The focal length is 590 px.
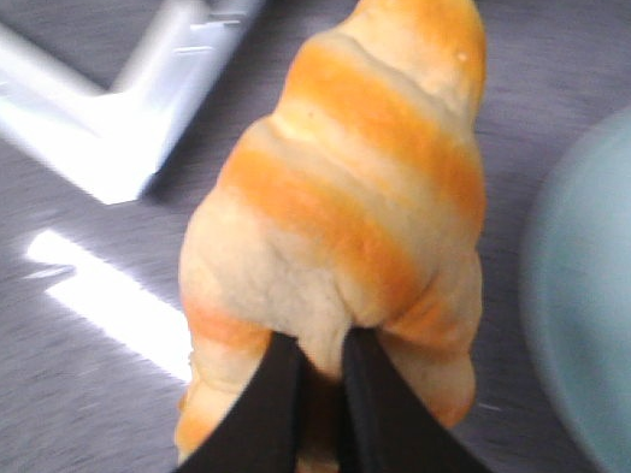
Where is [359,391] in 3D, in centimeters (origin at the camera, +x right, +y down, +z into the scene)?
(0.7, 2.3, 8.9)

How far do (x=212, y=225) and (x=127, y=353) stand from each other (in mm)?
212

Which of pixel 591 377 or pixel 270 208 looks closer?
pixel 270 208

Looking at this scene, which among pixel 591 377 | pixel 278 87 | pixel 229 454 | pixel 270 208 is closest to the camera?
pixel 229 454

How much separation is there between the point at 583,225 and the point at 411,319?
20.7 centimetres

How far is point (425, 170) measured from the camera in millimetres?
118

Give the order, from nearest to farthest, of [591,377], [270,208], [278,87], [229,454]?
1. [229,454]
2. [270,208]
3. [591,377]
4. [278,87]

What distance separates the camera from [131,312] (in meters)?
0.303

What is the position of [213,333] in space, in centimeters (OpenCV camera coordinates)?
(-1.9, 1.8, 11.3)

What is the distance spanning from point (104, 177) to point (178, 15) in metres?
0.086

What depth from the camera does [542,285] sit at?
0.946 feet

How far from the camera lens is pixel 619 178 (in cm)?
29.2

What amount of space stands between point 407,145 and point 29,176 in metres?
0.260

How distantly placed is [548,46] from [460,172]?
0.223 metres

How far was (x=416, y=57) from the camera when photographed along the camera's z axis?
4.90 inches

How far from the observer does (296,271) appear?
108mm

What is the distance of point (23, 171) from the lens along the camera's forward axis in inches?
12.42

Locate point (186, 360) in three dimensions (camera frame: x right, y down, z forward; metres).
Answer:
(-0.064, 0.061, 0.298)

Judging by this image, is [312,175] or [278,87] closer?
[312,175]

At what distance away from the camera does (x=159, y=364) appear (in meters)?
0.299

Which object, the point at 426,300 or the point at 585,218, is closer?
the point at 426,300

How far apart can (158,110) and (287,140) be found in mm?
186

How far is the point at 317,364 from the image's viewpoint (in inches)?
4.25
